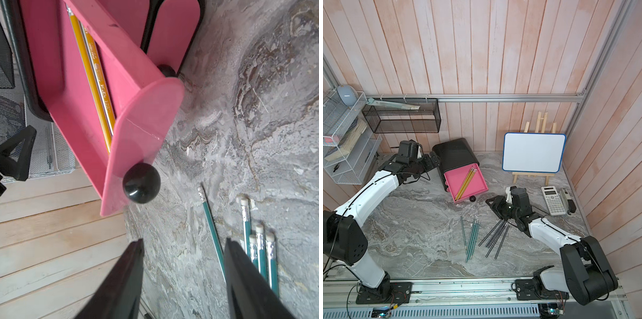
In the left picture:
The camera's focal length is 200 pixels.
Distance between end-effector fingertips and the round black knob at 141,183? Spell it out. Seven centimetres
